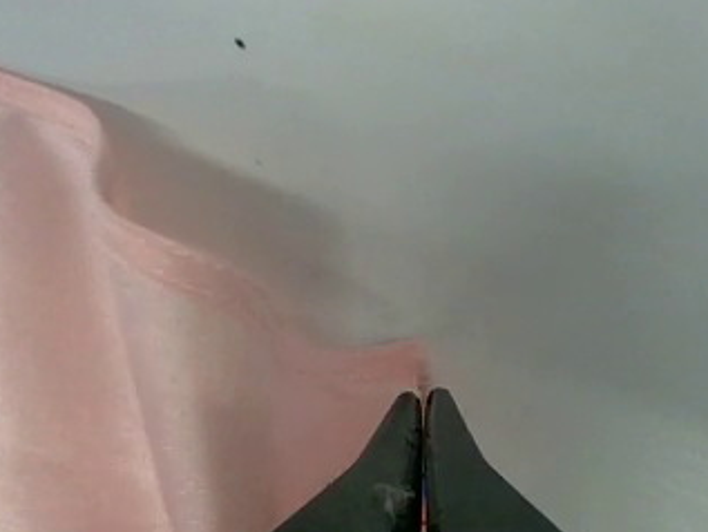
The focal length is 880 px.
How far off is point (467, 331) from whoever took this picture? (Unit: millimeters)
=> In this image, the depth of point (467, 331) is roughly 176 millimeters.
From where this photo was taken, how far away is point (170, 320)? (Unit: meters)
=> The camera sees point (170, 320) at a depth of 0.193 meters.
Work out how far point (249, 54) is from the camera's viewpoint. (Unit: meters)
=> Point (249, 54) appears at a camera distance of 0.202 meters.
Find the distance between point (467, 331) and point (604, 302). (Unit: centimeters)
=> The Euclidean distance from point (467, 331) to point (604, 302) measures 2.8 centimeters.
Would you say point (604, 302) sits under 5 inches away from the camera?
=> no
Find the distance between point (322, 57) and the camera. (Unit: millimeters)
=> In this image, the depth of point (322, 57) is roughly 197 millimeters.
